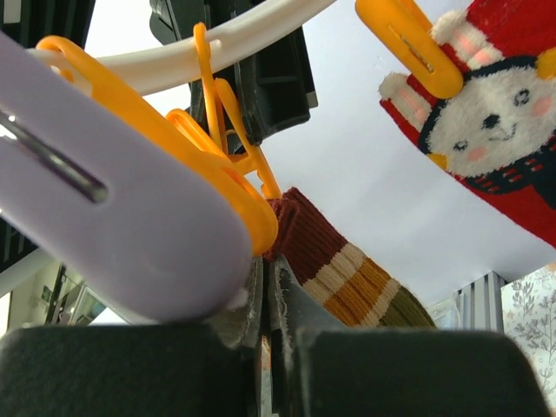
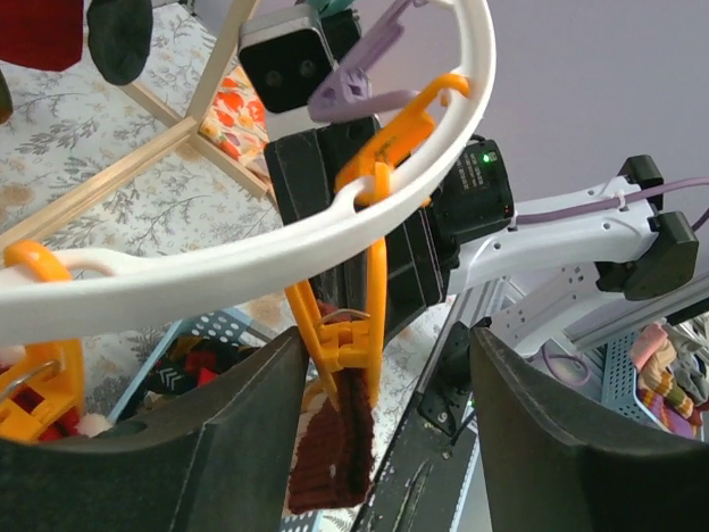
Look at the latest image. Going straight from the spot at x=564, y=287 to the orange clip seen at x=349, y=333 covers 439 mm.
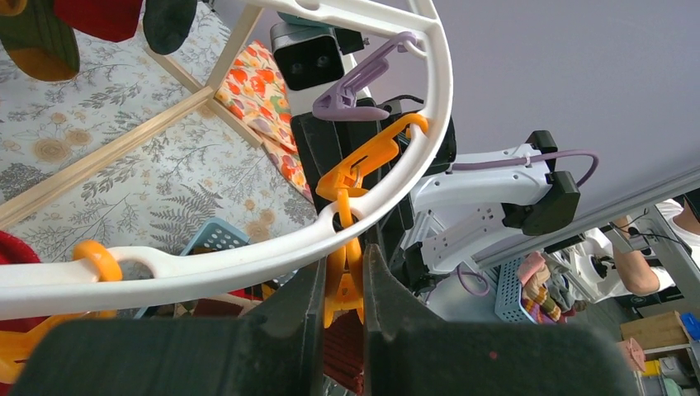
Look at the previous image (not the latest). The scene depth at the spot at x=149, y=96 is 711 mm.
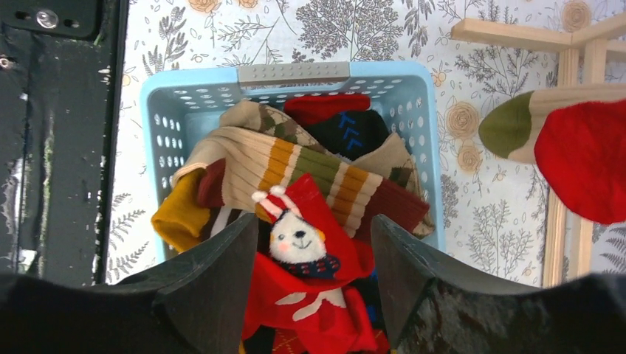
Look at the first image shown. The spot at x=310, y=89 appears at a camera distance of 212 mm.
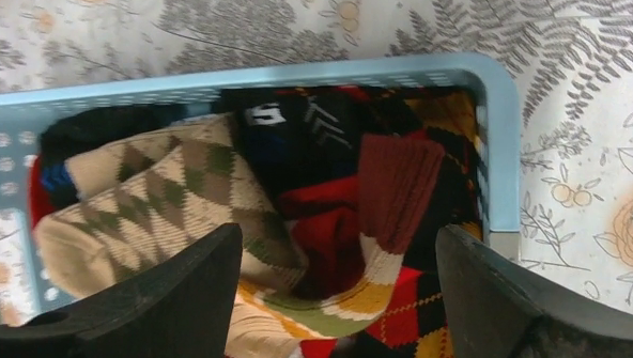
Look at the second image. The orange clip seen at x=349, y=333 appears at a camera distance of 141 mm.
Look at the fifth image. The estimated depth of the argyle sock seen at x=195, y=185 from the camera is 202 mm.
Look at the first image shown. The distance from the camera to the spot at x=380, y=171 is 684 mm.
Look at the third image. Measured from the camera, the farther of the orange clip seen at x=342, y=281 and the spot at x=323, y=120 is the spot at x=323, y=120.
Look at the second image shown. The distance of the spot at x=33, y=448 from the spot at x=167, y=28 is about 921 mm.
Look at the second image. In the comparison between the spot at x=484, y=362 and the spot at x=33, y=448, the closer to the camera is the spot at x=33, y=448.
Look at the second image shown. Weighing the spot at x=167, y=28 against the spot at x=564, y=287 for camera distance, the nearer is the spot at x=564, y=287.
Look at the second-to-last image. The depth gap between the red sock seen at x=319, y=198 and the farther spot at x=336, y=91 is 67 mm.
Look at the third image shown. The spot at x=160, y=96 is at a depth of 639 mm.
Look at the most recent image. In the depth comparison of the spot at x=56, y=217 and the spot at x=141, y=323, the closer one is the spot at x=141, y=323.
